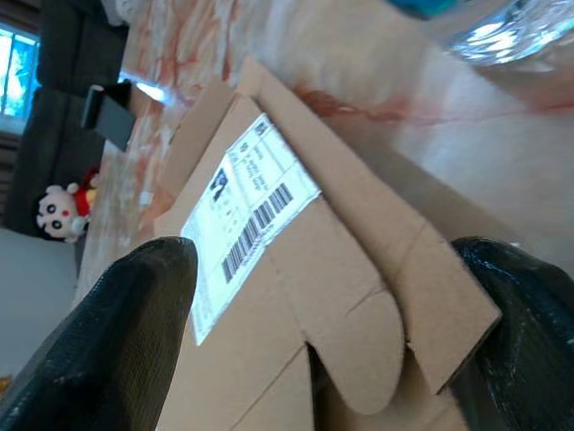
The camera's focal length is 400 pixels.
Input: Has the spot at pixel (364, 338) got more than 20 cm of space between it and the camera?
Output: no
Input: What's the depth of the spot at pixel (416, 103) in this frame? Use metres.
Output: 0.157 m
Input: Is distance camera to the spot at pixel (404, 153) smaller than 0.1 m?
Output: no
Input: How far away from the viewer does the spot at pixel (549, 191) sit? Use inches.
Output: 4.4 in
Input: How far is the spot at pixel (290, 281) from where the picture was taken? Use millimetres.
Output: 131 mm
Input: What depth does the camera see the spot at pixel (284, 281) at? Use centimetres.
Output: 13.5 cm
